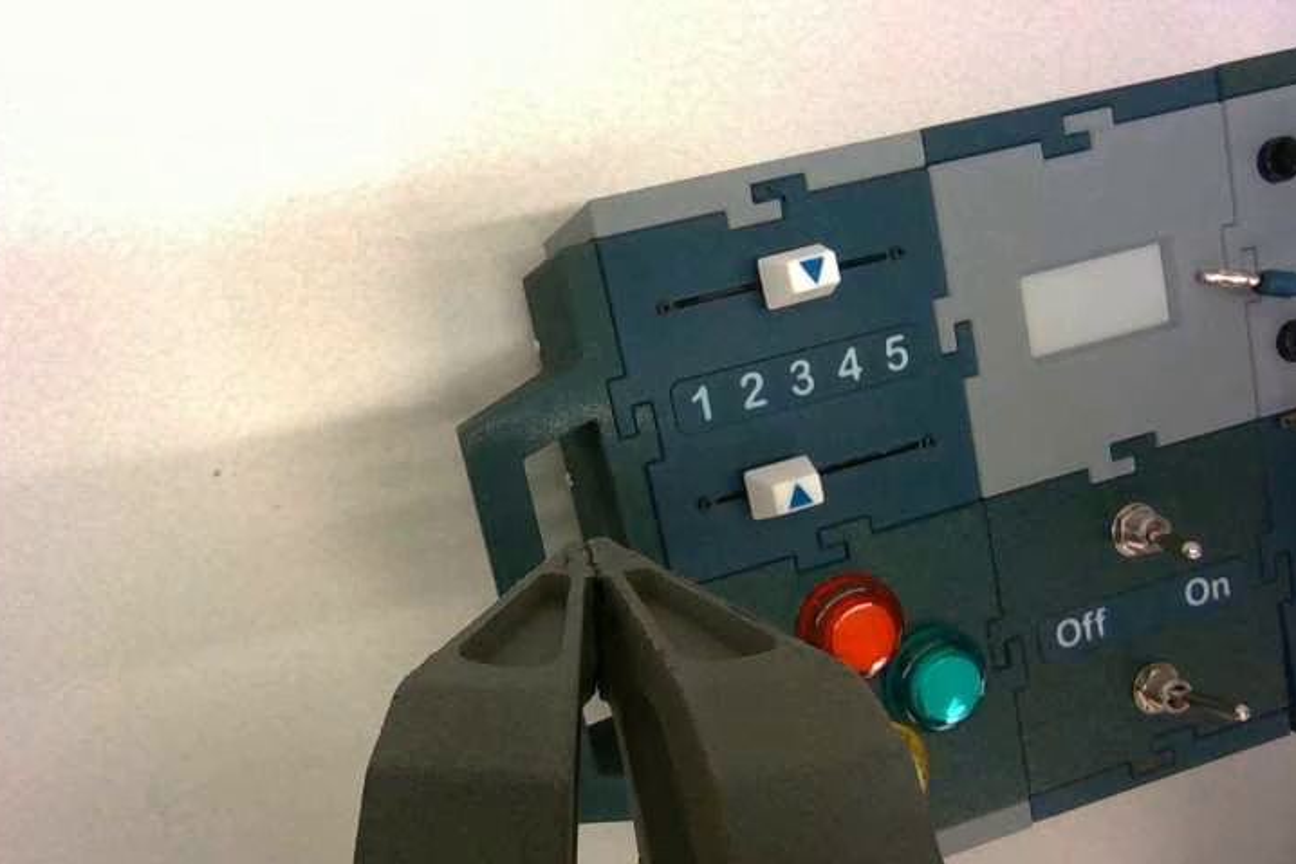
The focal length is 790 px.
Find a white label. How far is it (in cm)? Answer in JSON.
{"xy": [1096, 300], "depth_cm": 23.7}
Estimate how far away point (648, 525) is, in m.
0.221
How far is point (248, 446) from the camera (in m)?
0.286
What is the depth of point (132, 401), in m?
0.279
